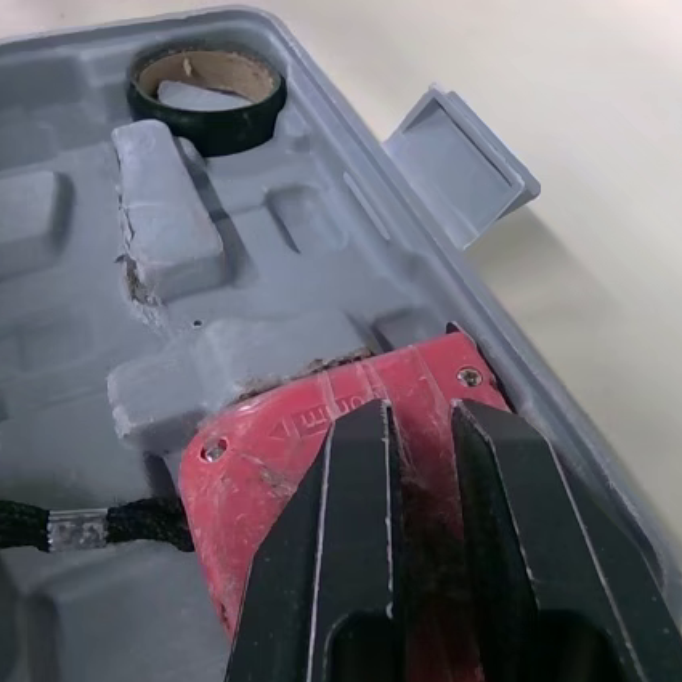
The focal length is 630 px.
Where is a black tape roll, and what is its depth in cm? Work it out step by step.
Pixel: (230, 71)
Edges: (128, 90), (279, 108)
Span in the image = √((279 - 128)² + (108 - 90)²) = 152 px
Real span ≈ 3.9 cm
Distance from the camera = focal length · real span / span in the image = 630 · 3.9 / 152 = 16.2 cm
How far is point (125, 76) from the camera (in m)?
0.173
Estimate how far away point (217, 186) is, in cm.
15.4
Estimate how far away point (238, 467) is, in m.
0.100
